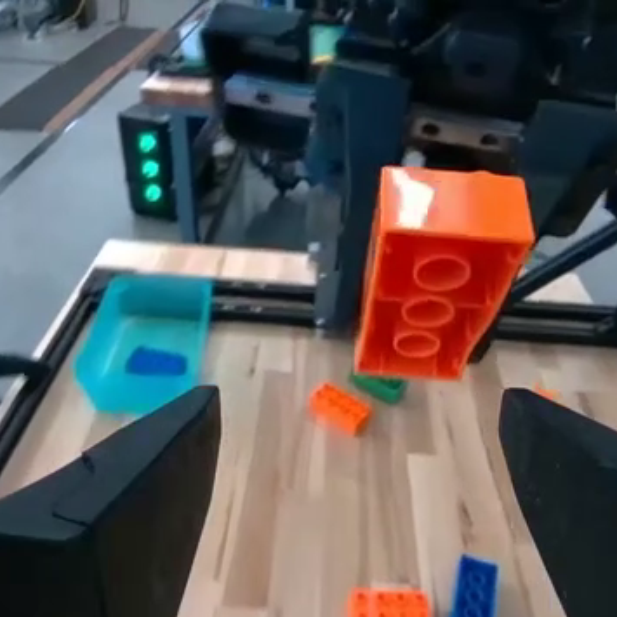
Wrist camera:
Operator: Under the rule 'ignore the green block at x=388, y=391 unless it is the farther of it and the red-orange block at x=452, y=237 from the lens', is the green block at x=388, y=391 ignored?
Robot: No.
Operator: If you crop this photo from the bottom edge upward, is the blue brick at x=477, y=579 the last of the two to be cut away, compared with the green block at x=388, y=391?
Robot: No.
